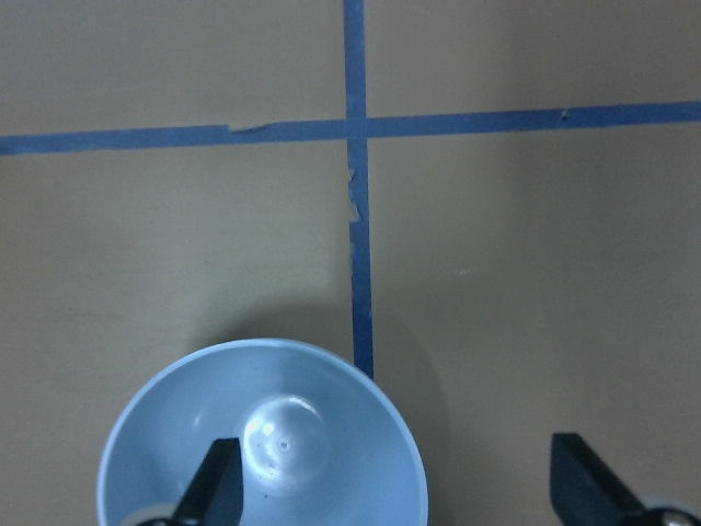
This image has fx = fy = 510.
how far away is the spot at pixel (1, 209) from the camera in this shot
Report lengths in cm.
25.0 cm

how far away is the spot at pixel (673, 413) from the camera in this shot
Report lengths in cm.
24.8 cm

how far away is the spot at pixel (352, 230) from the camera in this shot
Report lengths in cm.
24.3 cm

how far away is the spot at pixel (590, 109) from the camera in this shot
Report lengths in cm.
23.4 cm

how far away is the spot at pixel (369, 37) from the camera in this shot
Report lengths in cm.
23.4 cm

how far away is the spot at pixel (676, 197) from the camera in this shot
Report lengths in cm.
23.7 cm

